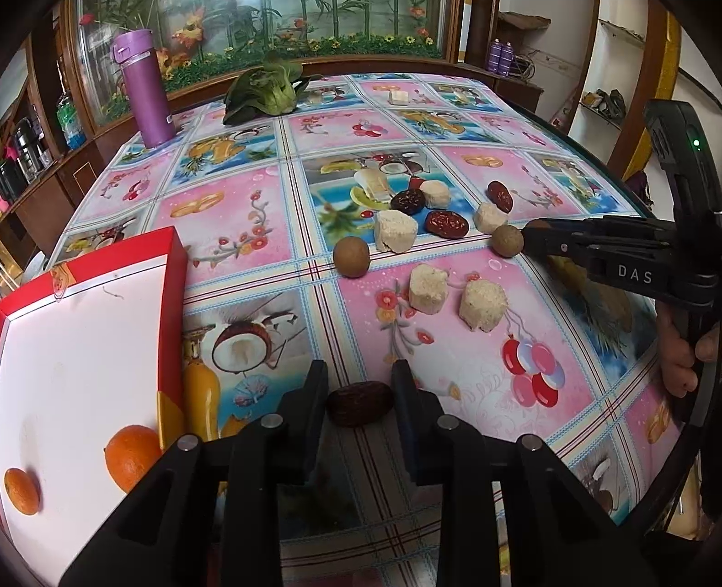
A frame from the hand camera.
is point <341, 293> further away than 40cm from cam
no
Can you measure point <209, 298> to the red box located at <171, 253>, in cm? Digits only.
3.6
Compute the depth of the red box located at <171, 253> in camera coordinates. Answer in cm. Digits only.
13.6
